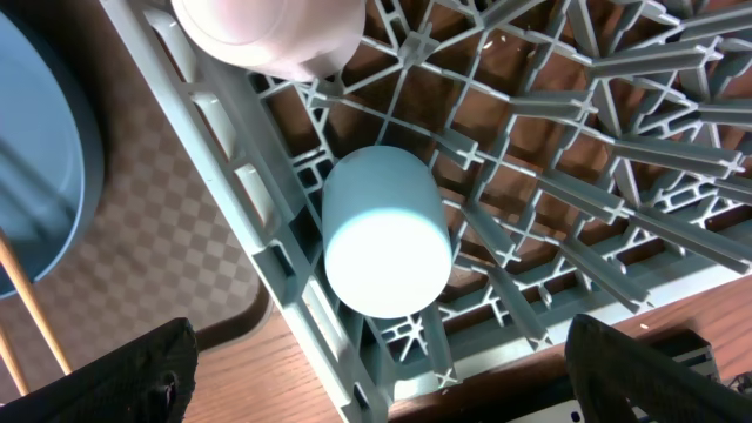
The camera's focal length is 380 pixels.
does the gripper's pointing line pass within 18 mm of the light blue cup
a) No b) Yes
b
